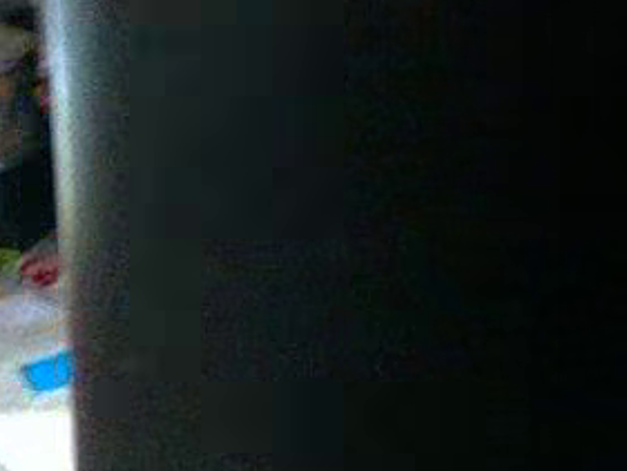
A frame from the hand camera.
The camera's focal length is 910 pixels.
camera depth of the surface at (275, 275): 60 millimeters
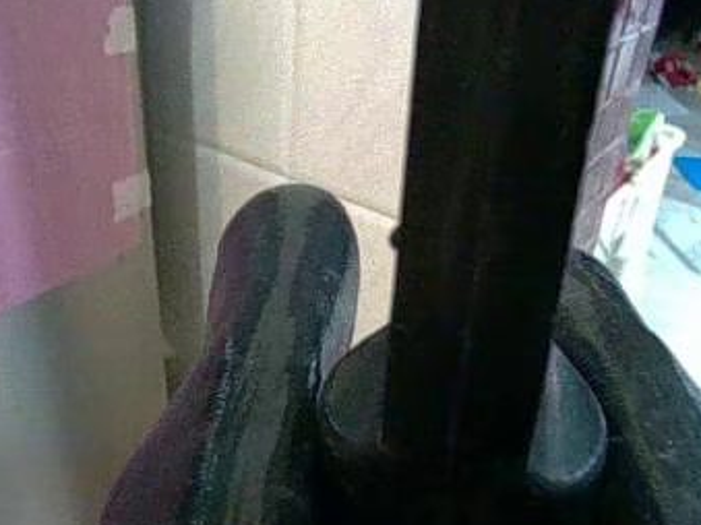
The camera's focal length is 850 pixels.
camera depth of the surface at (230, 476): 61 millimeters
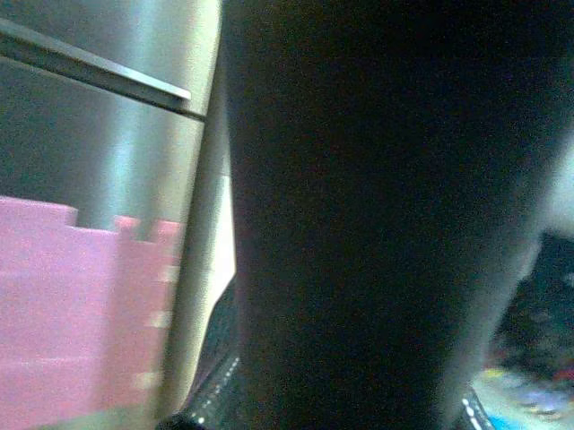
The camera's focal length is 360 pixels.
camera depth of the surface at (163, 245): 715 millimeters
